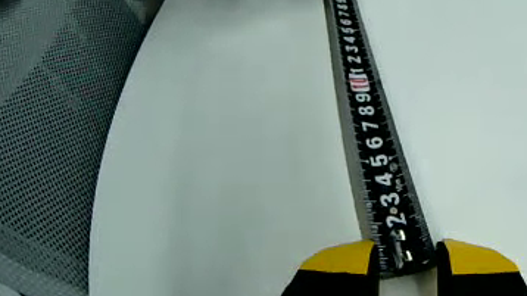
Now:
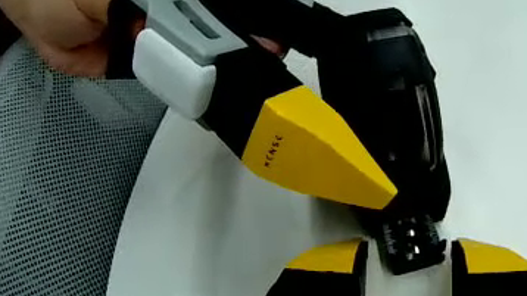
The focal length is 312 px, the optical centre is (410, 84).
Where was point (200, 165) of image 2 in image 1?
out of view
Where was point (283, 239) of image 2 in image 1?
out of view
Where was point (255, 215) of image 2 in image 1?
out of view
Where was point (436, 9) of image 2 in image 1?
out of view
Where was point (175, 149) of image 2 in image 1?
out of view
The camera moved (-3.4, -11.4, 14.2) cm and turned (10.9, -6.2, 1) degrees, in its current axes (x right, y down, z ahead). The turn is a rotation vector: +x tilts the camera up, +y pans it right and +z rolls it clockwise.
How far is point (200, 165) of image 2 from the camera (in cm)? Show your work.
Match in image 1: out of view, so can't triangulate
Depth ≈ 19.0 cm
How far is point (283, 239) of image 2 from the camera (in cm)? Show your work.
Match in image 1: out of view, so can't triangulate
Depth ≈ 14.7 cm
